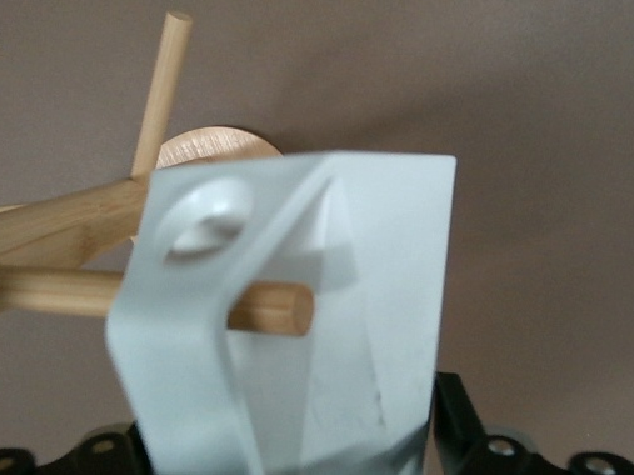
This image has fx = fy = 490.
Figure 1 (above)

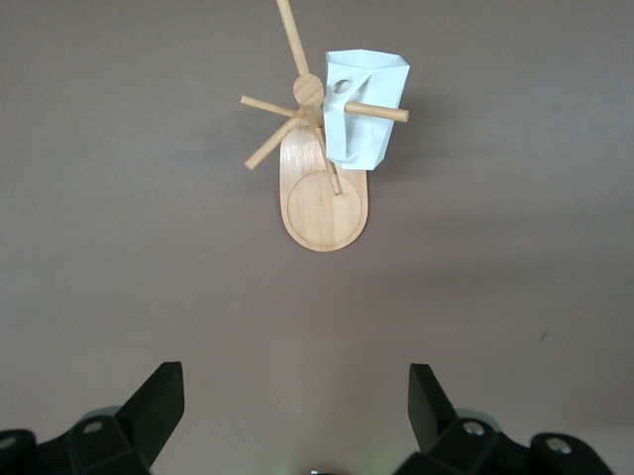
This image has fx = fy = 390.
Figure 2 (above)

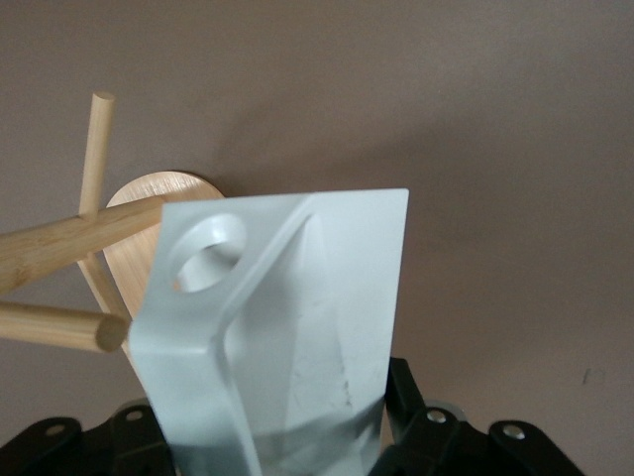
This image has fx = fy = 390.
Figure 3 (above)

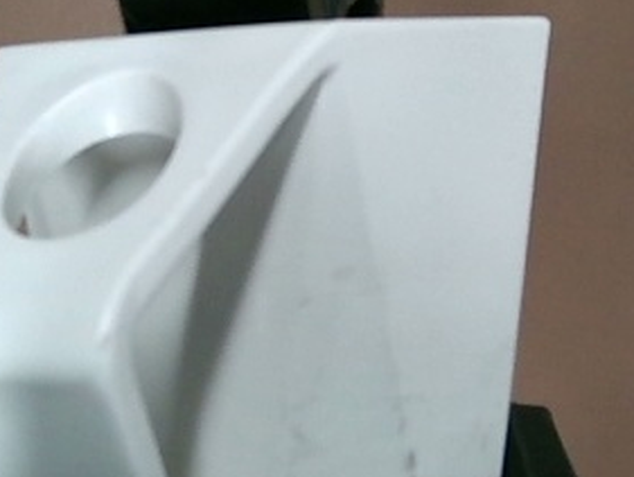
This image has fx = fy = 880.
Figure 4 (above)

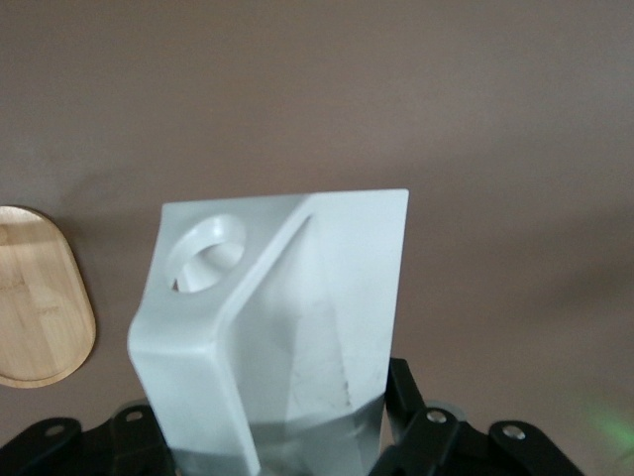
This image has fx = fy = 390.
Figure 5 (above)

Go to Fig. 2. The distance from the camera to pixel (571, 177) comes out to 0.595 m.
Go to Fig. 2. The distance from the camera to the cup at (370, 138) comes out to 0.382 m.
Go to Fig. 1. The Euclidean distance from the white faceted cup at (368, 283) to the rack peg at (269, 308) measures 0.045 m.
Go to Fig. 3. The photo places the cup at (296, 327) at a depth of 0.120 m.
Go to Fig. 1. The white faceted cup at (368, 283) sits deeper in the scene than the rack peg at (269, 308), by 0.040 m.
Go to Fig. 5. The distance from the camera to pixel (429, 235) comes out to 0.566 m.
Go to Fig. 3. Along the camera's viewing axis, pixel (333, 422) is 0.133 m out.
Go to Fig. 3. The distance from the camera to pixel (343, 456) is 0.138 m.
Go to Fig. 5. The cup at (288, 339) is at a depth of 0.121 m.
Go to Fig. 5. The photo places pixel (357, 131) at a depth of 0.515 m.
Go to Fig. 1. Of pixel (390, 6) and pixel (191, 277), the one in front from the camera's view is pixel (191, 277).
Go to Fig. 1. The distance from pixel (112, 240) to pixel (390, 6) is 0.257 m.
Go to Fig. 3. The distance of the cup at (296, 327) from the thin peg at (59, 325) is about 0.063 m.
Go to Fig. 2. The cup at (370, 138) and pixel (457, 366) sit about 0.455 m from each other.
